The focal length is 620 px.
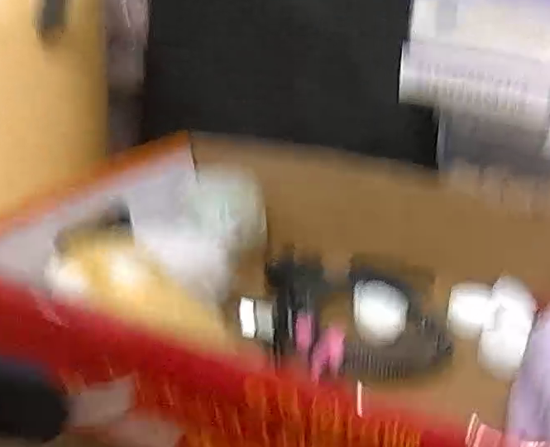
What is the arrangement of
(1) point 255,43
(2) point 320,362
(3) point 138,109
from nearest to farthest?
1. (2) point 320,362
2. (1) point 255,43
3. (3) point 138,109

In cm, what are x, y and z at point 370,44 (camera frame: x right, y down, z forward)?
(6.3, -12.8, 41.9)

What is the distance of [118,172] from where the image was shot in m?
0.382

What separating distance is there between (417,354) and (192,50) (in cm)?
31.8

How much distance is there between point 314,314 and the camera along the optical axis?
0.329m

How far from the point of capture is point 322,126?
1.489 ft

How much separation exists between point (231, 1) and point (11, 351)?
1.070 ft

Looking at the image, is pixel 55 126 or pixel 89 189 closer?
pixel 89 189

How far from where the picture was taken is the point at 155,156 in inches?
16.22

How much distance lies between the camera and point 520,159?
14.50 inches

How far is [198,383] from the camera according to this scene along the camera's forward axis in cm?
20.0

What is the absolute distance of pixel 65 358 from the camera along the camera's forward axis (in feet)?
0.761

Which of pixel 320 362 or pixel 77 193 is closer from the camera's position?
pixel 320 362

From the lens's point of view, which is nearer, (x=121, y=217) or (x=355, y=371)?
(x=355, y=371)

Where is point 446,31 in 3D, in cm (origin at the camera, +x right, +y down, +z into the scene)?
(9.8, -11.9, 34.9)

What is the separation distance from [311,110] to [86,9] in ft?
0.599

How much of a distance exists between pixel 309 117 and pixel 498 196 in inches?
6.31

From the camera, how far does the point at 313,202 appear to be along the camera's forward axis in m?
0.412

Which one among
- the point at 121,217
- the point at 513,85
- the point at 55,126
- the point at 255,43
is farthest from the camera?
the point at 255,43

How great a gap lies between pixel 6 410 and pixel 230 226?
246mm

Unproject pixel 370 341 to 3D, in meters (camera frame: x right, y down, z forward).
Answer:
(0.050, 0.062, 0.317)

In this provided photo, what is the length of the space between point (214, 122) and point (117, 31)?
0.441 ft

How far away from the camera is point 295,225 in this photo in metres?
0.421
